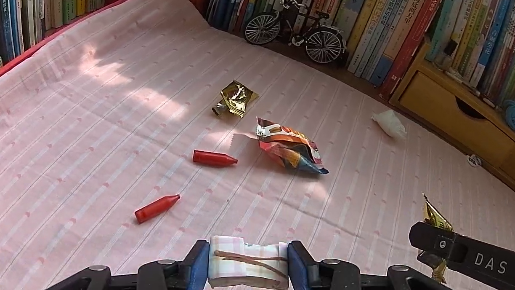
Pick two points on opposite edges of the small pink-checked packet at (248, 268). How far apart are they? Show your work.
Actual span ≈ 1.9 cm
Edges: (248, 286), (249, 243)
Apparent span = sqrt((249 - 248)^2 + (286 - 243)^2) = 43 px
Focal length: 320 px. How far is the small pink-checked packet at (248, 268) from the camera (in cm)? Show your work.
Depth = focal length * actual span / apparent span = 320 * 1.9 / 43 = 14.1 cm
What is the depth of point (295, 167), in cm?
33.6
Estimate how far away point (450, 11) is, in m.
0.384
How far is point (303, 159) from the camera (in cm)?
33.6
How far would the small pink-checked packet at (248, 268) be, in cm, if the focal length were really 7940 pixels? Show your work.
Depth = focal length * actual span / apparent span = 7940 * 1.9 / 43 = 350.8 cm
